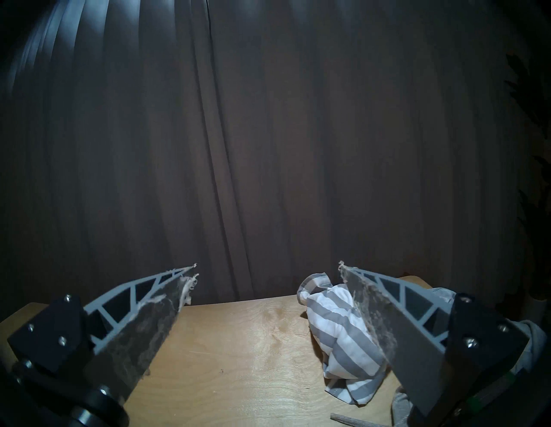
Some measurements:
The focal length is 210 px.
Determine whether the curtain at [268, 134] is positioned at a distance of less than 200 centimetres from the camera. yes
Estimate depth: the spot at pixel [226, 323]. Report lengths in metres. I'd estimate 0.400 metres.
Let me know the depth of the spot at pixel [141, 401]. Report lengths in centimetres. 22.9 centimetres.
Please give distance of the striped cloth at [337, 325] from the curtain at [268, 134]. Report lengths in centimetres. Just about 83.0 centimetres.
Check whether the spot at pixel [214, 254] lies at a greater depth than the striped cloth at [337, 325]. yes
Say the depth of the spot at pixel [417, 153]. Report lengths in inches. Looks like 36.6 inches.
